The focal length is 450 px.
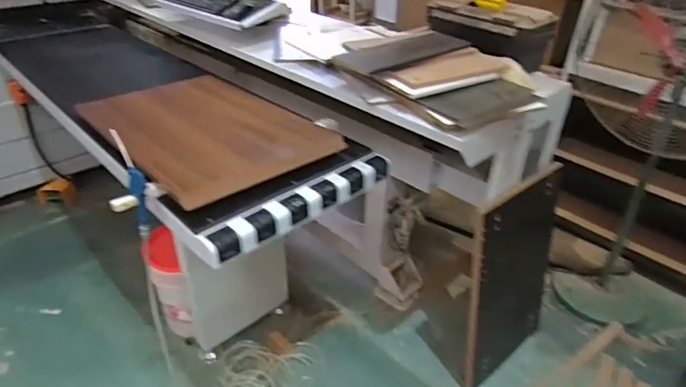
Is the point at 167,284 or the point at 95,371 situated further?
the point at 95,371

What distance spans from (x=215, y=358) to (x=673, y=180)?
2157 mm

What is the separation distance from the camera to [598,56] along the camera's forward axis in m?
2.023

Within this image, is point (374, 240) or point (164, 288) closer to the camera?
point (164, 288)

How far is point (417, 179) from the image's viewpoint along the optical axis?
172.7cm

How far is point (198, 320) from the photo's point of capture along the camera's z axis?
6.217 ft

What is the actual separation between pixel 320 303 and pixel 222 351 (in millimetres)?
526

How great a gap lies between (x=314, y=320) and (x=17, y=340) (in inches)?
49.96

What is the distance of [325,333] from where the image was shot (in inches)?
77.32

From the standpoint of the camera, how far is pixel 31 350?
6.331 ft

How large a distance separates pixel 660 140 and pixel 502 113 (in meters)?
0.916

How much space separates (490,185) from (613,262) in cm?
119.3

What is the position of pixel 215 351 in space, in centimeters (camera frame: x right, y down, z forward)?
(-52.5, 64.7, 186.3)

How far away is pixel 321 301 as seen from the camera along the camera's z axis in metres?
2.200

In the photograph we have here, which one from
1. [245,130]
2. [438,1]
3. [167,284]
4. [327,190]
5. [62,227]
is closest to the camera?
[327,190]

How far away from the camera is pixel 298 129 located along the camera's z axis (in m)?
1.371

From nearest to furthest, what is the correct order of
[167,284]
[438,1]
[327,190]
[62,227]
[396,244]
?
1. [327,190]
2. [438,1]
3. [167,284]
4. [396,244]
5. [62,227]

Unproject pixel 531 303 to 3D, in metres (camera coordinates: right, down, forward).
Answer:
(0.794, 0.465, 1.917)

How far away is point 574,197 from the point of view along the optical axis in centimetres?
230.8

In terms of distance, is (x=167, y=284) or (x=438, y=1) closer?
(x=438, y=1)

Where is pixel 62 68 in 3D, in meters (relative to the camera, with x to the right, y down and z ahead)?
(-1.383, -0.614, 2.240)

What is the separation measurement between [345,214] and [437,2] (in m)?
1.137

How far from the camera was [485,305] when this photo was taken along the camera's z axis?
76.13 inches
